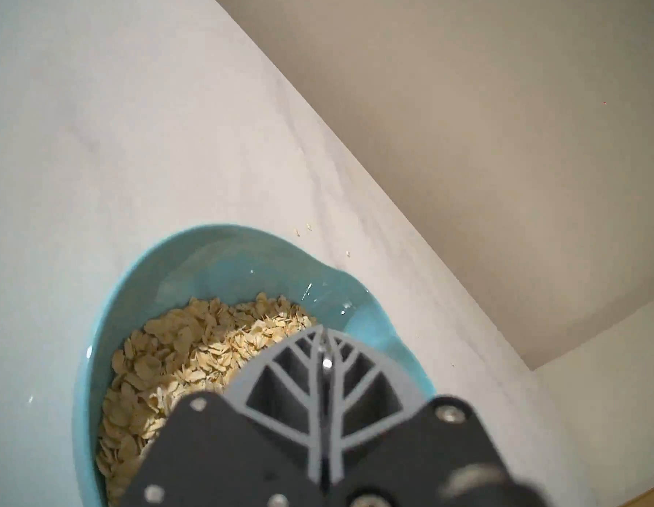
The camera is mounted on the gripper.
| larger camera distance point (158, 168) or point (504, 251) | point (504, 251) |
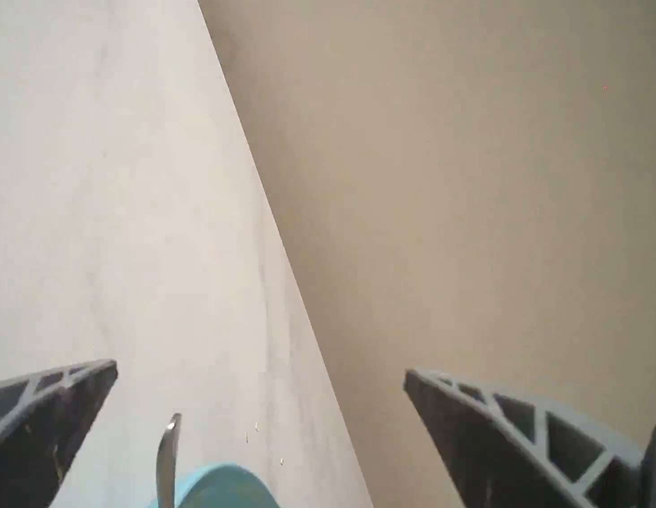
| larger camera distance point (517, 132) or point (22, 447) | point (517, 132) |
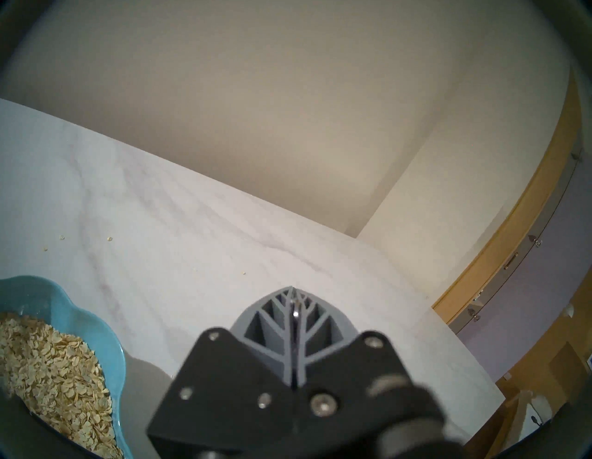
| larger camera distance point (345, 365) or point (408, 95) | point (408, 95) |
